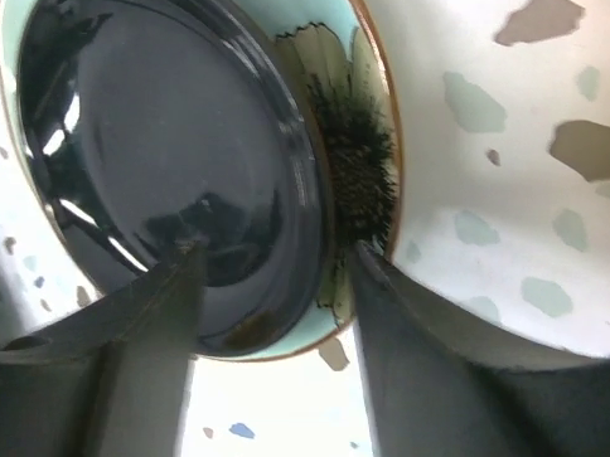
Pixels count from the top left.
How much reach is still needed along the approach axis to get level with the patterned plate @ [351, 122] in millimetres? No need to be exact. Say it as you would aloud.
Thirty-three millimetres.

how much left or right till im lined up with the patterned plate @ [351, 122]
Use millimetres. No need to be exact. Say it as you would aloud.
Right by twenty-four millimetres.

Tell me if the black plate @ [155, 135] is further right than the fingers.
No.

